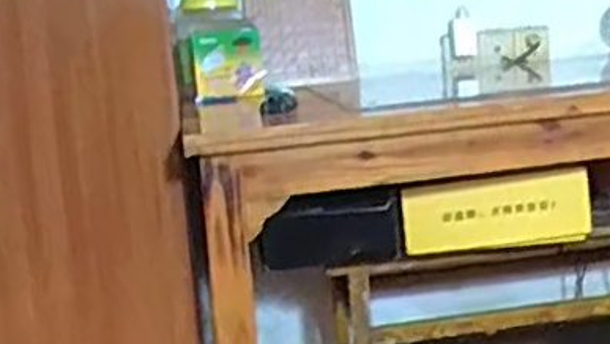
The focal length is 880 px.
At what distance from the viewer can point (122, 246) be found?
1.44 m

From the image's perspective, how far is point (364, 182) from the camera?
4.171 ft

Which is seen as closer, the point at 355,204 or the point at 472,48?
the point at 355,204

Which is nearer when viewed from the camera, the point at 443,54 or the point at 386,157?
the point at 386,157

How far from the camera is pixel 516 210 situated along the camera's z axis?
140.9cm

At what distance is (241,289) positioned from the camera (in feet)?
4.12

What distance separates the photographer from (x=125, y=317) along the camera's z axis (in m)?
1.49

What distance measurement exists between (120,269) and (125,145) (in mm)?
232

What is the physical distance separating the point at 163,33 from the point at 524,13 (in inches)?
35.47

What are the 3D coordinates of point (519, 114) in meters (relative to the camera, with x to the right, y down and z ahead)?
(0.307, -0.082, 1.249)

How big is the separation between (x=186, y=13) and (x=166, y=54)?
0.35 metres

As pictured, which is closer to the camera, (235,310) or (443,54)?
(235,310)

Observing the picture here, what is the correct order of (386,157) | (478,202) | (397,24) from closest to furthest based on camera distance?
(386,157) → (478,202) → (397,24)

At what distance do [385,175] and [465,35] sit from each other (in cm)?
63.7

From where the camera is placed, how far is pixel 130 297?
1.48m

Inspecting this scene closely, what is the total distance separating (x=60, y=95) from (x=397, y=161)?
482mm

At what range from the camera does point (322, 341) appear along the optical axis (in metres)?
1.90

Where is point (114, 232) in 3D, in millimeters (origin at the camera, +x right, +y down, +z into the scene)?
(-303, 96, 1426)

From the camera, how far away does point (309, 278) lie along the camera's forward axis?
71.51 inches

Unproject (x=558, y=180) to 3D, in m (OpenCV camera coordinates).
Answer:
(0.405, 0.014, 1.390)

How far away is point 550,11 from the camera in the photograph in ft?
6.24

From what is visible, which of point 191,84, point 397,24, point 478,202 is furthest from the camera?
point 397,24

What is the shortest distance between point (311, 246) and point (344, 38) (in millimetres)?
501
